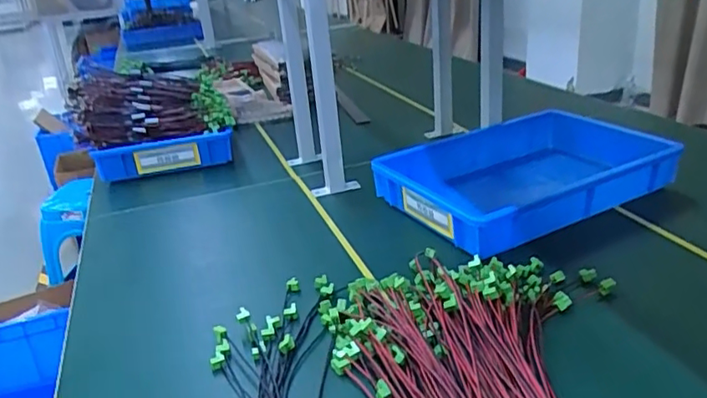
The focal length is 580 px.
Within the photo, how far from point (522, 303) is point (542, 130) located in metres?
0.577

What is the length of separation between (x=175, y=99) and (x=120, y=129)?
0.120 metres

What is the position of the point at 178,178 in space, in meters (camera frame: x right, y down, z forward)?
(-0.352, -0.041, 1.171)

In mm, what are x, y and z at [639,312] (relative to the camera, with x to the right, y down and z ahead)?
(348, 138, 708)

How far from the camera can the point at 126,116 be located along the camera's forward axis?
3.537ft

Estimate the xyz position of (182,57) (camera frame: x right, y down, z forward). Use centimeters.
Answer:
(-56.5, -46.8, 192.2)

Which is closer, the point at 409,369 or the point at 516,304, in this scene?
the point at 409,369

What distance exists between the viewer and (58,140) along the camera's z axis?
185.0 centimetres

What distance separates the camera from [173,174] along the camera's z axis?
1.171 meters

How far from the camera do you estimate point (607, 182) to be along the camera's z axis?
902mm

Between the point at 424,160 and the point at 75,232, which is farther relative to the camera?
the point at 75,232

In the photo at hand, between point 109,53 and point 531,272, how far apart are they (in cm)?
174.9

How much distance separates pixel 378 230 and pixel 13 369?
0.777 metres

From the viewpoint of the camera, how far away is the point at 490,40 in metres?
1.202

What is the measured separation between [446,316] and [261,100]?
3.053 ft

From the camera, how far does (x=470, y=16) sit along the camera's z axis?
4.470ft

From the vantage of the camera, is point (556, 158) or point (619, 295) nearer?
point (619, 295)

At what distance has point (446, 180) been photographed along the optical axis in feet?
3.627

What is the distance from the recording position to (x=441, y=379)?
0.577 metres

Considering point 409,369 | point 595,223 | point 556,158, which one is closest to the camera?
point 409,369

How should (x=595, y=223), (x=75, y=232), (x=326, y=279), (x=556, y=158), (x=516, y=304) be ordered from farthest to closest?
(x=75, y=232) > (x=556, y=158) > (x=595, y=223) > (x=326, y=279) > (x=516, y=304)

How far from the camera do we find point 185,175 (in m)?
1.177

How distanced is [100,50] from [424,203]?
1668 mm
